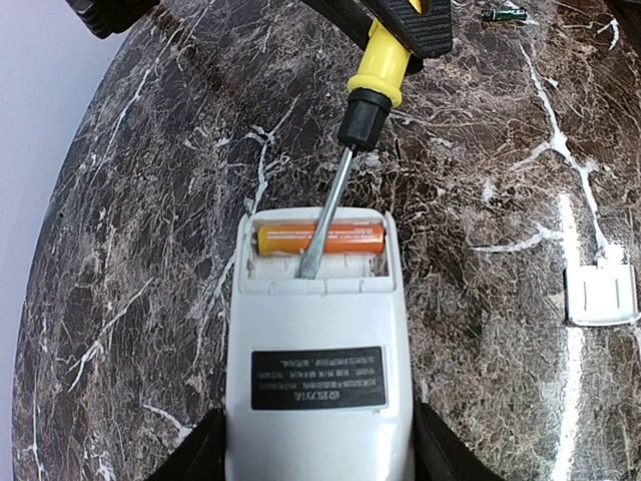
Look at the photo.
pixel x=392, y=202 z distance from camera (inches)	8.4
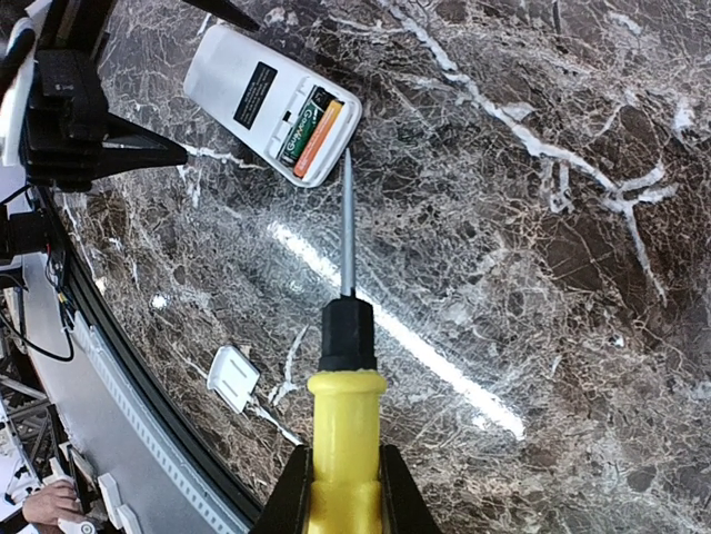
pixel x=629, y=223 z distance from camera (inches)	5.0
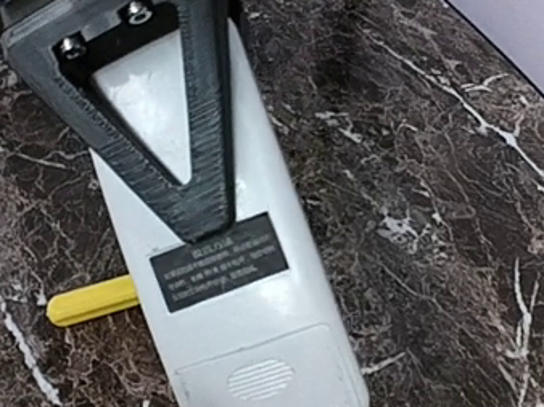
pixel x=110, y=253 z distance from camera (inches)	13.5
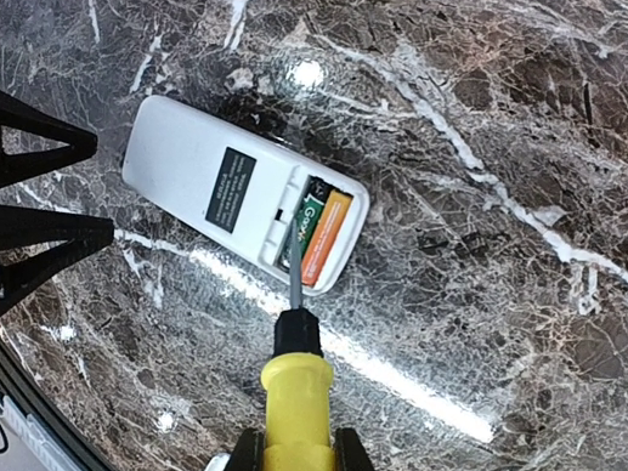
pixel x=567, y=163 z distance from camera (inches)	5.8
